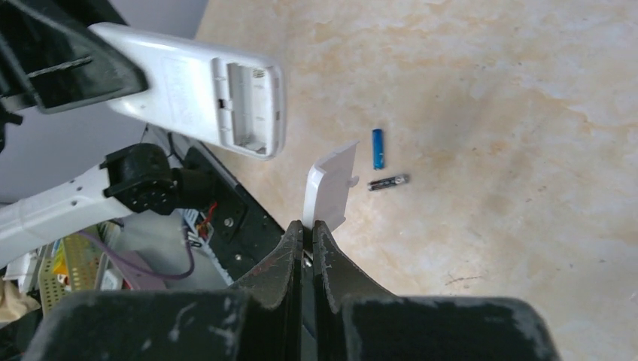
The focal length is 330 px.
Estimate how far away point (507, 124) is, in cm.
27.4
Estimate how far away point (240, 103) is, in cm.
16.4
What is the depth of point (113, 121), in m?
0.673
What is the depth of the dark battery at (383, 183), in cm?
34.6
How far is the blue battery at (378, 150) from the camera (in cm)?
34.6
